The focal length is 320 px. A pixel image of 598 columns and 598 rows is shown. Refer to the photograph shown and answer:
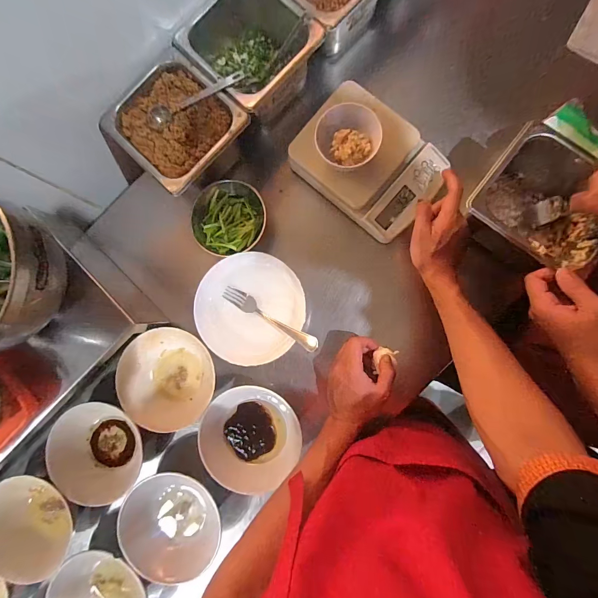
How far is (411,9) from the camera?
570mm

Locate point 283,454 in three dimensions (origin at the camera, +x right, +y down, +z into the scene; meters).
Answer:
(-0.025, 0.243, 0.506)

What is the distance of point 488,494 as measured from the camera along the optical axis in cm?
34.1

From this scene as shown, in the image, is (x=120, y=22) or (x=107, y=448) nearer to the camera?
(x=120, y=22)

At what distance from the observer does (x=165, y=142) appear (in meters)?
0.479

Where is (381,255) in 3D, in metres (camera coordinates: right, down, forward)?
(0.132, -0.070, 0.516)

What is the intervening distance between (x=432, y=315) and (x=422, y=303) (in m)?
0.026

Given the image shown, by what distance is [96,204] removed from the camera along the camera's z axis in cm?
61.1

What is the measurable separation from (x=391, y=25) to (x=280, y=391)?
0.678 m

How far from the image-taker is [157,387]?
1.731 feet

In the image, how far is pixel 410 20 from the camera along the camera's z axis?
0.582 m

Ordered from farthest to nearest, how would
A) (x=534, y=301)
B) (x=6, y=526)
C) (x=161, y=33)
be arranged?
(x=6, y=526)
(x=161, y=33)
(x=534, y=301)

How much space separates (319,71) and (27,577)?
1.001 metres

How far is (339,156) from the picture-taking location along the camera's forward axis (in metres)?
0.468

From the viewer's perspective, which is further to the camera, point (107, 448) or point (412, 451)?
point (107, 448)

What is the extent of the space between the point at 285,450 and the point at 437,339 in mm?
295

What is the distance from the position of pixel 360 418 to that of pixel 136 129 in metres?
0.538

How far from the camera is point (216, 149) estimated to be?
0.465 m

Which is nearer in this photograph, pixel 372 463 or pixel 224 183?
pixel 372 463

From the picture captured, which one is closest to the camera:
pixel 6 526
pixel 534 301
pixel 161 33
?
pixel 534 301

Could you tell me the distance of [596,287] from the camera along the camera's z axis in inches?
16.17

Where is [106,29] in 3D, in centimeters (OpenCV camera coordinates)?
(-25.7, -35.8, 43.1)

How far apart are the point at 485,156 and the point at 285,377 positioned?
0.484 metres
